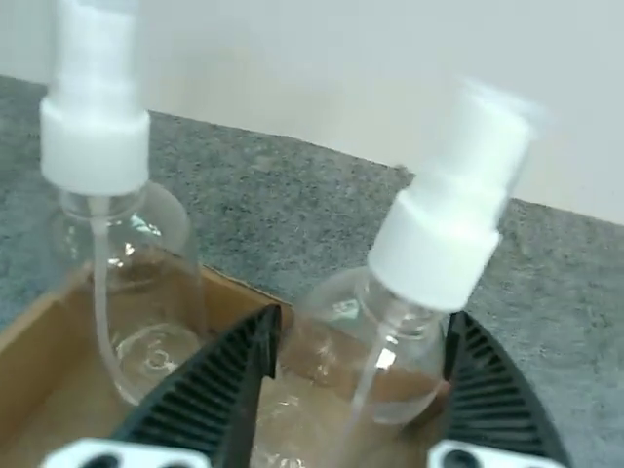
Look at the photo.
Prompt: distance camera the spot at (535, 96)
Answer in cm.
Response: 24.3 centimeters

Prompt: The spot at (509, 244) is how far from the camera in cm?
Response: 25.8 centimeters

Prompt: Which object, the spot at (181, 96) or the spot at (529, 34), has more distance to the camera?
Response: the spot at (181, 96)

